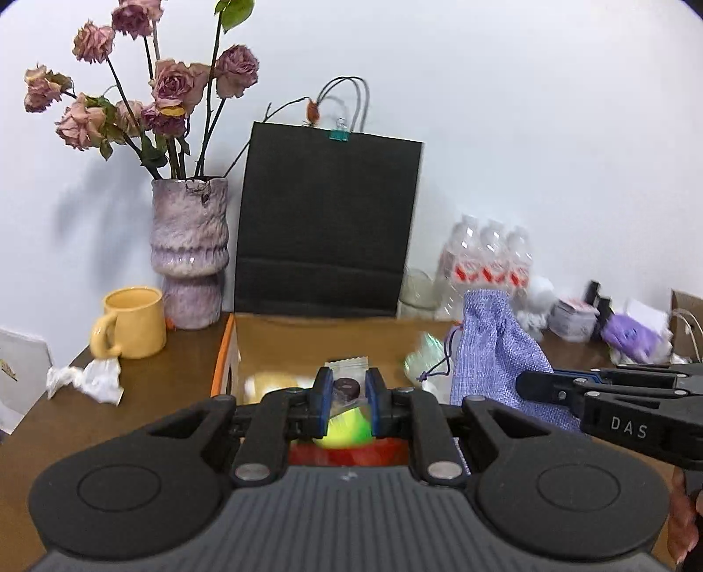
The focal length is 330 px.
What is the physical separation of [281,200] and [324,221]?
0.069 metres

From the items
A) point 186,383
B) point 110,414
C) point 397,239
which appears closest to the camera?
point 110,414

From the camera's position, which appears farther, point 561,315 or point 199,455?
point 561,315

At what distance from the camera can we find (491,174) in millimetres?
577

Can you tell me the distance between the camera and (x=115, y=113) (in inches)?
13.47

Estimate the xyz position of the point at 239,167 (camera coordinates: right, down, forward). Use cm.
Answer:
(-19.0, -21.8, 51.2)

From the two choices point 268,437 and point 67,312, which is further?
point 67,312

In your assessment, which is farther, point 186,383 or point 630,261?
point 630,261

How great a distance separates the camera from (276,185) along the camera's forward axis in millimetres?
443

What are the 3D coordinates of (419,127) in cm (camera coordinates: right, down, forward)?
(12.7, -30.4, 53.4)

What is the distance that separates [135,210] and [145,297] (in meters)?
0.207

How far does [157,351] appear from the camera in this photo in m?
0.416

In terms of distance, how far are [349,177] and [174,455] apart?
44.6 cm

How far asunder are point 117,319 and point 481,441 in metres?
0.450

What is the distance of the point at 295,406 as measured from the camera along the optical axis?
0.324 feet

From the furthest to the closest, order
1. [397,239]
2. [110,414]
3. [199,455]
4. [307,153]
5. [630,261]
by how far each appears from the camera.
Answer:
[630,261]
[397,239]
[307,153]
[110,414]
[199,455]

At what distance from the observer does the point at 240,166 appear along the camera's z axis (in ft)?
1.682

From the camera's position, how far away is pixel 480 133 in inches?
21.52

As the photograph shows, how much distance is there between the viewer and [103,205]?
0.503 meters

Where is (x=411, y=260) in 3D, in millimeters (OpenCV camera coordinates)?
(118, -66, 623)

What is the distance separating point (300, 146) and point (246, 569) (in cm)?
47.7

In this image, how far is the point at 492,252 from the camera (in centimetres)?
58.6

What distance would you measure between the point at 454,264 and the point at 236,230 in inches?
15.54
